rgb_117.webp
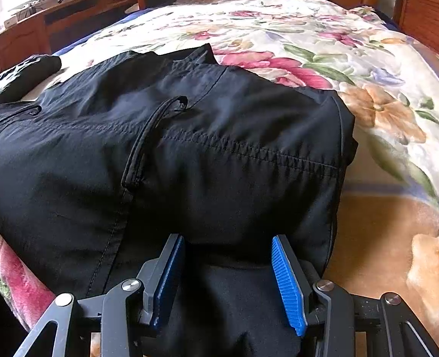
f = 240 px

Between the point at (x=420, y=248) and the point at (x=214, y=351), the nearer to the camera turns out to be the point at (x=214, y=351).
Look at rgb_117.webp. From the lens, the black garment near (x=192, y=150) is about 13 cm away.
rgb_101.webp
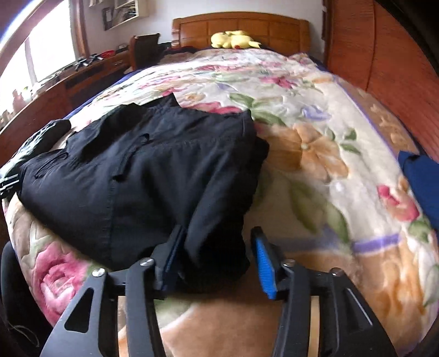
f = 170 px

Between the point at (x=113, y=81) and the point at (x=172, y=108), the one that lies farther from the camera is the point at (x=113, y=81).
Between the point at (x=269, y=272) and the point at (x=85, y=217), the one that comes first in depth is the point at (x=269, y=272).
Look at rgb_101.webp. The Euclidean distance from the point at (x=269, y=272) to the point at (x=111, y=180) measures 18 cm.
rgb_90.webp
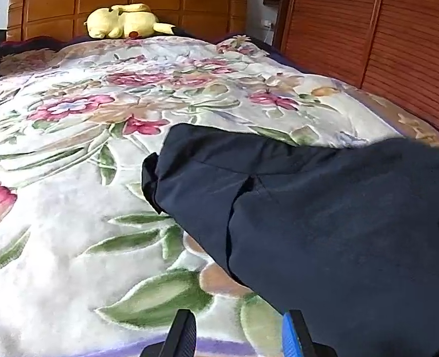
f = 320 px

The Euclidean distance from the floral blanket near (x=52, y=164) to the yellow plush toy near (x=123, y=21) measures 128 cm.
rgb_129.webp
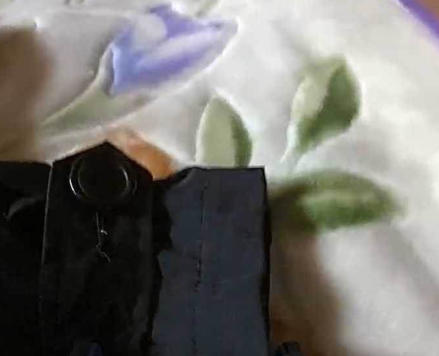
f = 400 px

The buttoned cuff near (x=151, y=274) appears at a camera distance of 12 cm.
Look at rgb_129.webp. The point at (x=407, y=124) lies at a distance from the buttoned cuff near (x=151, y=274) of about 12 cm.
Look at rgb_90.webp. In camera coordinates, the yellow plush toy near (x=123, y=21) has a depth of 142 cm.
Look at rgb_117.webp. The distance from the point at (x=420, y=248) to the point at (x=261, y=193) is 14 cm.
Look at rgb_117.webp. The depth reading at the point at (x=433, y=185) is 17 cm.
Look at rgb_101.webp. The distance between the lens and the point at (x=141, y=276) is 6 cm.
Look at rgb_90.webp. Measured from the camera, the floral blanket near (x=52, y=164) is 43 cm away.
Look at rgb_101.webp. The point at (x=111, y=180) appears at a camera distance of 17 cm.
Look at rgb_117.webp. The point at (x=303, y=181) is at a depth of 12 cm.
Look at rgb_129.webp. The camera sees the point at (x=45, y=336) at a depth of 11 cm.
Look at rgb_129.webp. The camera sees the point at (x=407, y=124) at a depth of 16 cm.
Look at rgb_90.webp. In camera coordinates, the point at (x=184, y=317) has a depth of 10 cm.
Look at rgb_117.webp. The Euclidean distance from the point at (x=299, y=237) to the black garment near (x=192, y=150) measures 7 cm.
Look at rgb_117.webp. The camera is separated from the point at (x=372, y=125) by 24 cm.
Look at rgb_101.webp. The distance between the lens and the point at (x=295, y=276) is 6 cm.
